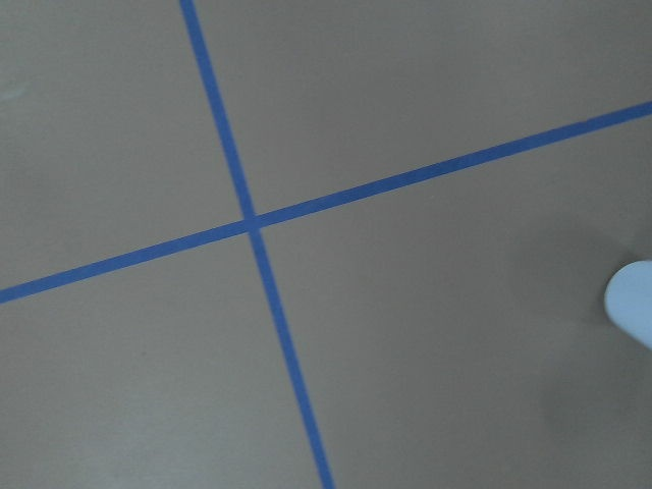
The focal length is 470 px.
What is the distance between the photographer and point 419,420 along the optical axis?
0.389 metres

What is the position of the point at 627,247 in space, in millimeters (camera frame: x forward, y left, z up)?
(379, -242, 0)

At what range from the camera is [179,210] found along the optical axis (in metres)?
0.362

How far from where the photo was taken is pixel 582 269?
379 mm

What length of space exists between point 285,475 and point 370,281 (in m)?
0.176

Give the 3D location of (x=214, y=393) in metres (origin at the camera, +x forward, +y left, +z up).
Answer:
(0.380, 0.090, -0.118)

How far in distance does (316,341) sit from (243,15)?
0.253 m

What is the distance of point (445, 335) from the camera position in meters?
0.382

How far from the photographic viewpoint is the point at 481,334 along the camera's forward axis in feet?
1.255

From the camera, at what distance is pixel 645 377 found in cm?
39.2

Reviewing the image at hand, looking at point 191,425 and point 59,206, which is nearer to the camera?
point 59,206

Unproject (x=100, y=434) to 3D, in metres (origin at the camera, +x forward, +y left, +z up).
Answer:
(0.380, 0.182, -0.152)

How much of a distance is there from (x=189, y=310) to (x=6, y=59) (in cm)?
22.8

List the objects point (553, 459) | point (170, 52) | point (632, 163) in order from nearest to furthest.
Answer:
point (170, 52), point (632, 163), point (553, 459)

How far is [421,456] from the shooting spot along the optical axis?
0.393 meters

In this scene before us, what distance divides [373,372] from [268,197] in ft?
0.537

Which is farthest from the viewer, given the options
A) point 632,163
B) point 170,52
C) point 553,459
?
point 553,459

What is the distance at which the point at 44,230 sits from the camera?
0.360 meters

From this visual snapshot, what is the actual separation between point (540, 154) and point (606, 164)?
54 mm

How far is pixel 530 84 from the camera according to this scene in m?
0.361

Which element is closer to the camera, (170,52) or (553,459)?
(170,52)

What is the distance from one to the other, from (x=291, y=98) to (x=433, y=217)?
14.2 centimetres
